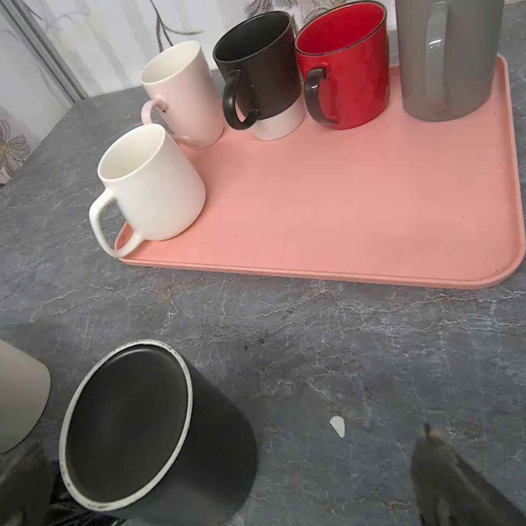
If this photo were turned upside down, would the grey mug located at (437, 11) show up to the right or left of the white mug located at (148, 176)?
left
Would the white mug located at (148, 176) sit on the right once the photo is rotated through 180 degrees?
yes
